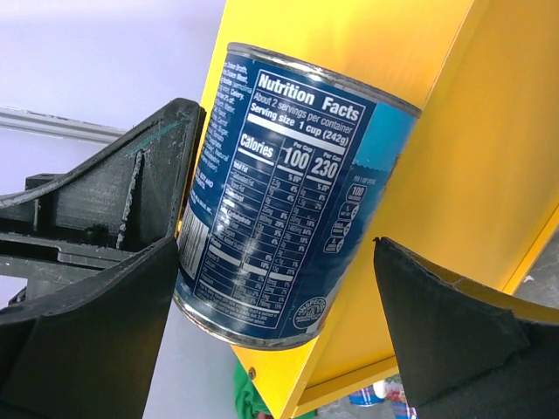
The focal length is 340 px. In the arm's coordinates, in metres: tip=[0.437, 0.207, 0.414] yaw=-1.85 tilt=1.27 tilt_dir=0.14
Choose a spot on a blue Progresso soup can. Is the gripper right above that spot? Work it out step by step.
Blue Progresso soup can: pixel (303, 141)
Where the gripper would land: (275, 249)
Error right in the picture ≈ 0.040 m
Error up in the picture ≈ 0.032 m
Picture right, in the arm's axes = (cos(yaw), sin(yaw)) = (cos(-1.85), sin(-1.85)) = (-0.276, -0.961)
Picture up, in the arm's axes = (-sin(yaw), cos(yaw)) = (0.961, -0.276)
Move = error right × picture right + error up × picture up = 0.040 × (-0.276, -0.961) + 0.032 × (0.961, -0.276) = (0.020, -0.047) m
New position = tip + move = (0.437, 0.207) + (0.020, -0.047) = (0.457, 0.160) m
Distance to move = √(0.020² + (-0.047)²) = 0.051 m
Lined up (within 0.02 m)? 0.051 ≥ 0.02, so no
